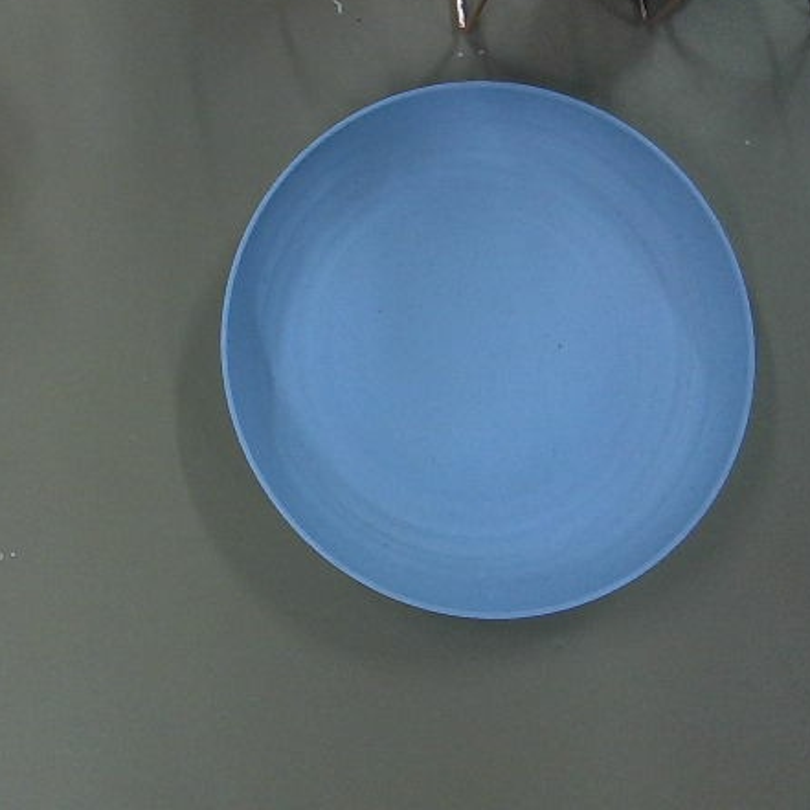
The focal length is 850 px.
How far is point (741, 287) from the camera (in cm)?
37.0
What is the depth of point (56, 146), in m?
0.379
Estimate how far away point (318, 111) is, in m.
0.389
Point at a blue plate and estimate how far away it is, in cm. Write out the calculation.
Pixel: (491, 333)
Edge pixels: (488, 83), (488, 618)
Size in the image = 618 - 83 = 535 px
Physical size: about 22.7 cm
Distance from the camera = focal length * physical size / size in the image = 850 * 22.7 / 535 = 36.1 cm
